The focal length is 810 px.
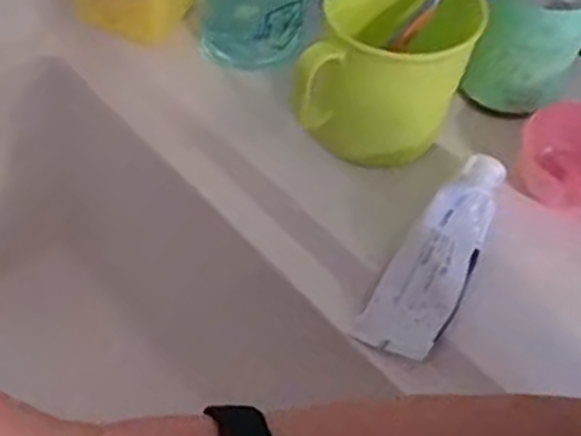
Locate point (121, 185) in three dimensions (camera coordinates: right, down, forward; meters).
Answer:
(-0.145, -0.028, 0.687)

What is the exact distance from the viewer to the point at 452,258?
0.571 meters

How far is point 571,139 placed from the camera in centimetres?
63.2

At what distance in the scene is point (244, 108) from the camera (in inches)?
25.76

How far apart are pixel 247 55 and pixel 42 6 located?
6.98 inches

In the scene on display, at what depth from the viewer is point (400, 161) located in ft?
2.065

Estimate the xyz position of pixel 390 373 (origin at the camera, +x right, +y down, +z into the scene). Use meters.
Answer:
(0.062, 0.101, 0.545)

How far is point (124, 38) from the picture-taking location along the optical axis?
2.277 feet

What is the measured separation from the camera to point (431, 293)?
0.557m

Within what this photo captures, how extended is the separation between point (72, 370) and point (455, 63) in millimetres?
446

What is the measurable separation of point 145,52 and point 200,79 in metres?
0.054

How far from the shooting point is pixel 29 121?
0.692m

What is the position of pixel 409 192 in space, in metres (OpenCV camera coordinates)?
(0.080, -0.016, 0.617)

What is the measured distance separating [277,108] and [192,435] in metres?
0.345

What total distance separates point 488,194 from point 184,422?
306 millimetres

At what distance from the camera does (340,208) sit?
60.5cm

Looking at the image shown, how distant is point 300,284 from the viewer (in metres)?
0.574
